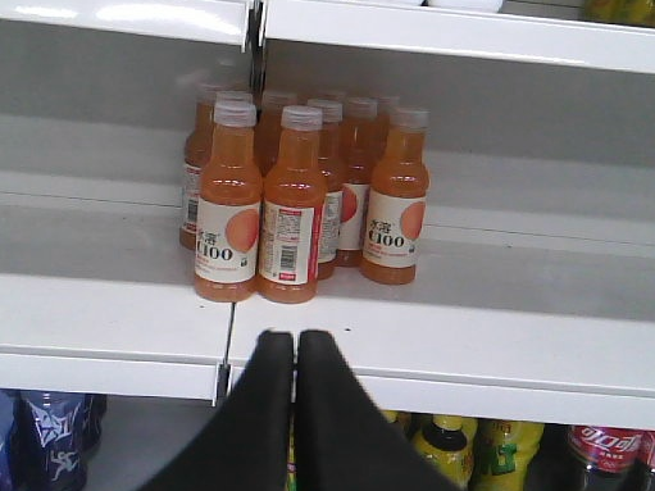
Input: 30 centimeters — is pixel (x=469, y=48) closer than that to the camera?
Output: No.
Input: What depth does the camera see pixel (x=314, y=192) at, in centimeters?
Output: It's 61.9 centimeters away.
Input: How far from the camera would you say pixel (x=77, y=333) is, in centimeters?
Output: About 55.6 centimeters from the camera.
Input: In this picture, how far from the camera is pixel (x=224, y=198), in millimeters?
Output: Depth: 601 millimeters.
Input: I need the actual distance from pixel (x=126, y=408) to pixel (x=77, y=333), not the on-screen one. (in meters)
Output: Approximately 0.407 meters.
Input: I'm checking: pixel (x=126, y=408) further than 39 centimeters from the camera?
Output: Yes.
